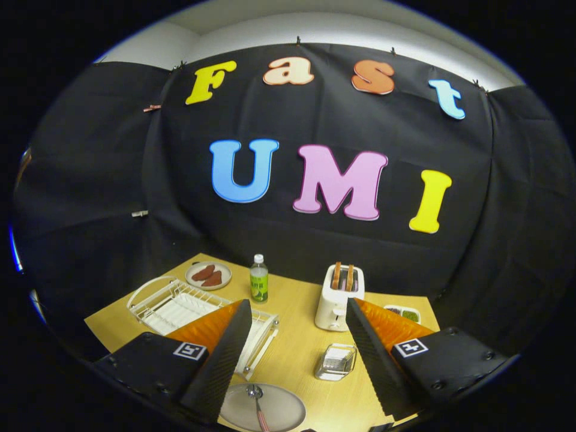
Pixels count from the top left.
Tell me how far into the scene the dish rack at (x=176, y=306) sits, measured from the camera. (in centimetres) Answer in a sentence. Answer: The z-distance from the camera to the dish rack at (x=176, y=306) is 50 centimetres.
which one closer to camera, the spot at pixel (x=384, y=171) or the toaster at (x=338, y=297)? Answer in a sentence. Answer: Comparing the spot at pixel (x=384, y=171) with the toaster at (x=338, y=297), the nearer to the camera is the toaster at (x=338, y=297).
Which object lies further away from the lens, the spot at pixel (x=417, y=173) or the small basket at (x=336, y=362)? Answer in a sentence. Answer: For the spot at pixel (x=417, y=173) versus the small basket at (x=336, y=362), the deeper object is the spot at pixel (x=417, y=173).
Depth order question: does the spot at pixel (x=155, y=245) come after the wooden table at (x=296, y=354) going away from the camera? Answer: yes
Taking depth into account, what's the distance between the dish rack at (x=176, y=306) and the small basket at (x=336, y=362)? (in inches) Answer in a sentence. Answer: The actual distance between the dish rack at (x=176, y=306) and the small basket at (x=336, y=362) is close to 20 inches.
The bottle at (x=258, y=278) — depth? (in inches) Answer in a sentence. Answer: Seen from the camera, the bottle at (x=258, y=278) lies at a depth of 23 inches.
